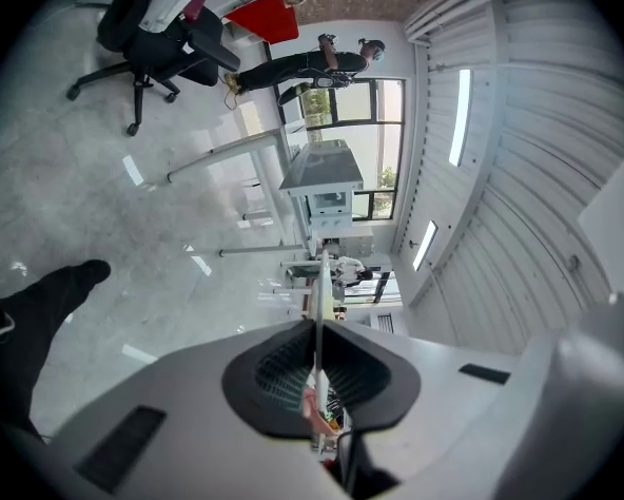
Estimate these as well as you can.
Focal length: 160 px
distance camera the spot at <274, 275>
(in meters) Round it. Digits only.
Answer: 1.93
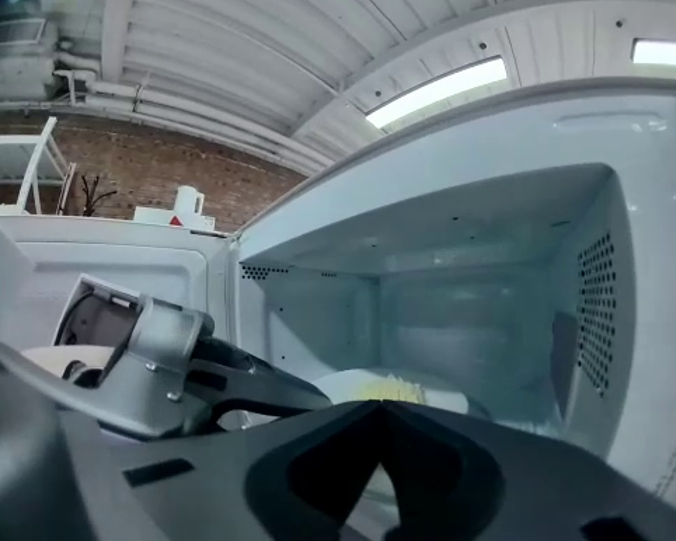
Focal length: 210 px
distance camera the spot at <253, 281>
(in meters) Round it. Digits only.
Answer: 0.23
